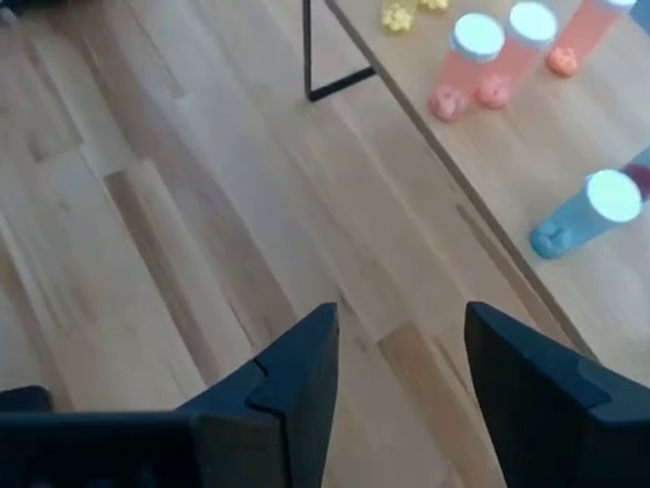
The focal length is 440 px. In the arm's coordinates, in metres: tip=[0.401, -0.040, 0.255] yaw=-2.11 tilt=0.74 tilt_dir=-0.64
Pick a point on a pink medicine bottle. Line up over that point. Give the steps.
Pink medicine bottle: pixel (477, 33)
Going straight down, the gripper lands at: (353, 385)
Offset right in the picture ≈ 0.049 m
Offset up in the picture ≈ 0.158 m
Picture right, in the arm's axes = (cos(yaw), sin(yaw)) = (cos(-2.11), sin(-2.11)) = (-0.513, -0.858)
Picture up, in the arm's axes = (-sin(yaw), cos(yaw)) = (0.858, -0.513)
Move = offset right * picture right + offset up * picture up = 0.049 * (-0.513, -0.858) + 0.158 * (0.858, -0.513) = (0.110, -0.123) m
New position = tip + move = (0.401, -0.040) + (0.110, -0.123) = (0.511, -0.163) m
Length of the move = sqrt(0.110^2 + (-0.123)^2) = 0.165 m
Already lined up (within 0.02 m)? 0.165 >= 0.02, so no
